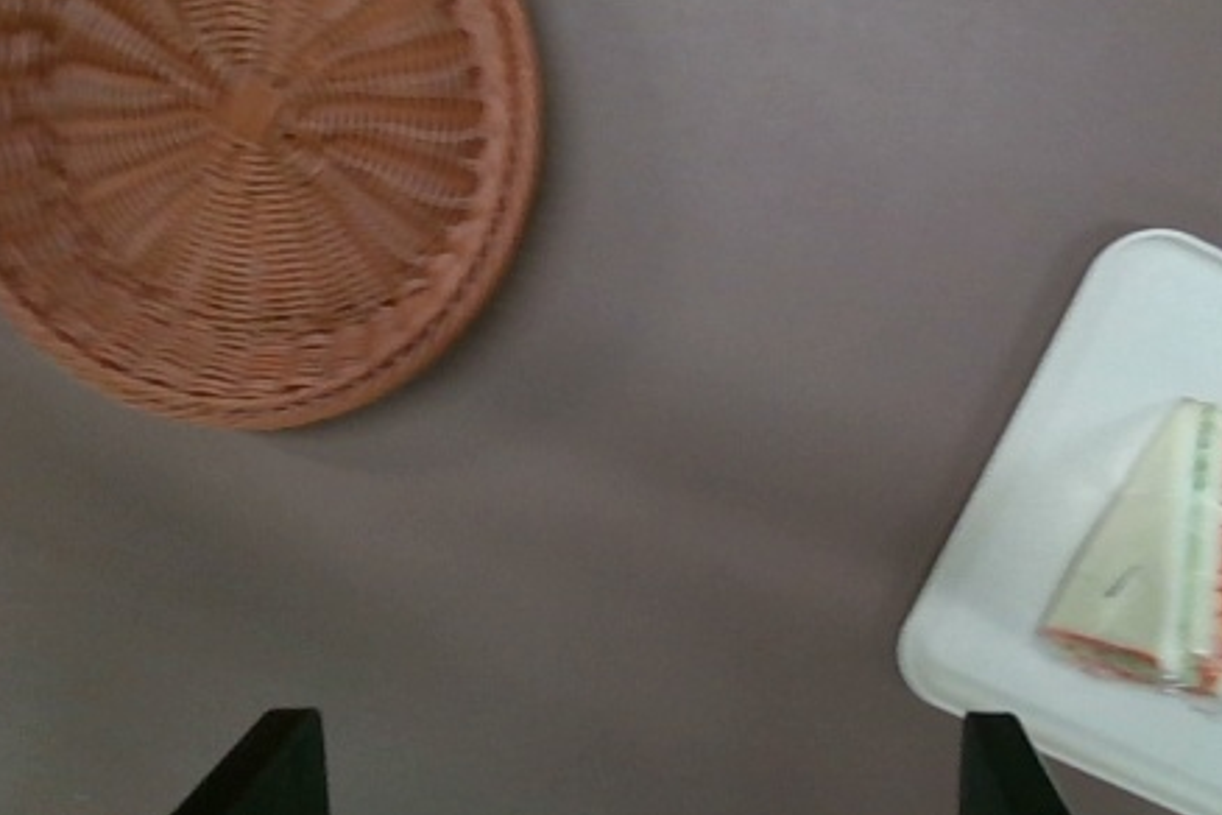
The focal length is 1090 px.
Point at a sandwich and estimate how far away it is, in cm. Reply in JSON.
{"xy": [1167, 556], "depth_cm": 53.8}
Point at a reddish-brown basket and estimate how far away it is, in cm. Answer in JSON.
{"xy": [224, 87], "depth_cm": 51.7}
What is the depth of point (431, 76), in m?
0.507
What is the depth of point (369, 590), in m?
0.574
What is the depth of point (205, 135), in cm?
52.2
